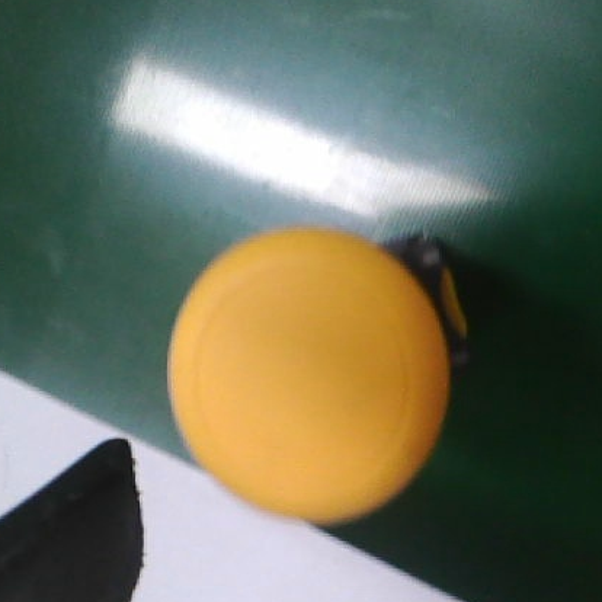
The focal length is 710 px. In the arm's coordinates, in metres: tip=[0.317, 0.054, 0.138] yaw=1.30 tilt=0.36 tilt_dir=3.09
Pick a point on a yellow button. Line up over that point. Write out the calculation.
Yellow button: pixel (310, 375)
Spot straight below the gripper: (390, 486)
Offset right in the image ≈ -0.010 m
Offset up in the image ≈ 0.020 m
Image right, in the arm's axes = (cos(yaw), sin(yaw)) = (cos(1.30), sin(1.30)) = (0.267, 0.964)
Image up, in the arm's axes = (-sin(yaw), cos(yaw)) = (-0.964, 0.267)
Move = offset right × image right + offset up × image up = -0.010 × (0.267, 0.964) + 0.020 × (-0.964, 0.267) = (-0.022, -0.004) m
New position = tip + move = (0.317, 0.054) + (-0.022, -0.004) = (0.295, 0.050) m
Distance to move = √((-0.022)² + (-0.004)²) = 0.022 m
Already lined up (within 0.02 m)? 0.022 ≥ 0.02, so no
